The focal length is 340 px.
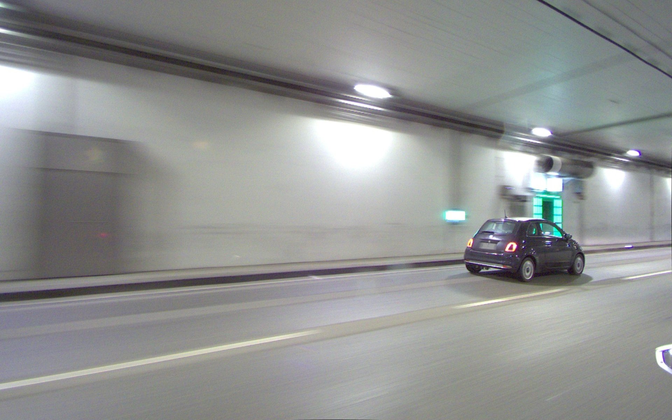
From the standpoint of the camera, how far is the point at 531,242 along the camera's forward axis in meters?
8.20

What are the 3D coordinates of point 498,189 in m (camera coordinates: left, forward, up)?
(-6.50, 13.98, 0.91)

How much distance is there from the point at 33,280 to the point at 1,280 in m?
0.44

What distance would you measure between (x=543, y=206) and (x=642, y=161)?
30.3 feet

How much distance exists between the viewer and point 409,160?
11.6m

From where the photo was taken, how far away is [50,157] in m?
6.65

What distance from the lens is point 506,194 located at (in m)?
14.3

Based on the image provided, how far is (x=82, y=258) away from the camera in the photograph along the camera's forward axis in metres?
6.88

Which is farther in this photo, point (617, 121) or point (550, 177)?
point (550, 177)

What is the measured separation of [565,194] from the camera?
16.7 m

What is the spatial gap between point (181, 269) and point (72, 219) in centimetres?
225

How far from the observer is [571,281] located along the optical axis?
784 cm

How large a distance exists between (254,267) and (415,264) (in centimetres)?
451

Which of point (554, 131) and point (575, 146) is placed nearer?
point (554, 131)

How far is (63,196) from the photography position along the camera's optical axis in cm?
674

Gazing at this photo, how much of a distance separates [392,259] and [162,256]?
19.5ft

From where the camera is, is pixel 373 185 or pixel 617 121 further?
pixel 617 121

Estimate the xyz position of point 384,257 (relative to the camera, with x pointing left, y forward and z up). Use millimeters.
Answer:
(-1371, 10404, -1288)

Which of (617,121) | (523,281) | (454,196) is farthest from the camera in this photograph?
(617,121)

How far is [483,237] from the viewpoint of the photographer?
783 centimetres

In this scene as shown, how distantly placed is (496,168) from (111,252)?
43.6 feet

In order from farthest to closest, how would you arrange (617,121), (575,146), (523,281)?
(575,146) → (617,121) → (523,281)

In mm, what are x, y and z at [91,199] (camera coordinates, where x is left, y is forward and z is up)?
(5005, 6968, 253)
